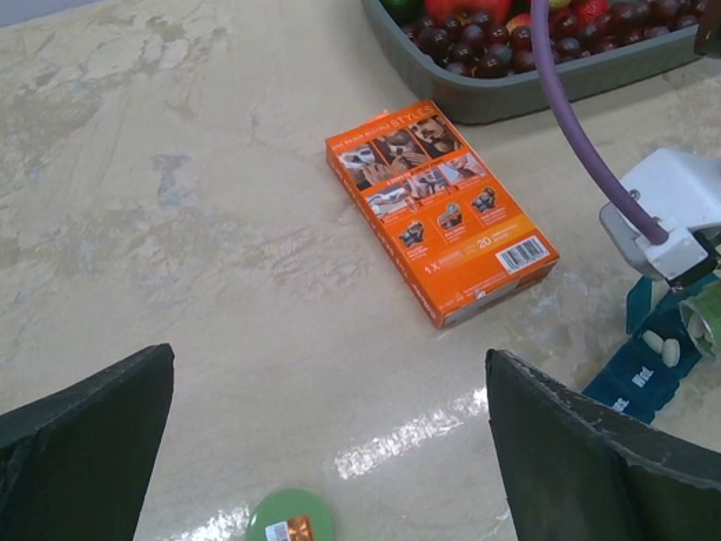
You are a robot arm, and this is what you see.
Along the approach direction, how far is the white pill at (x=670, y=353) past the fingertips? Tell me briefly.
Roughly 10.7 centimeters.
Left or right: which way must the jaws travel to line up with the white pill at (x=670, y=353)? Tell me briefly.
Confirmed: right.
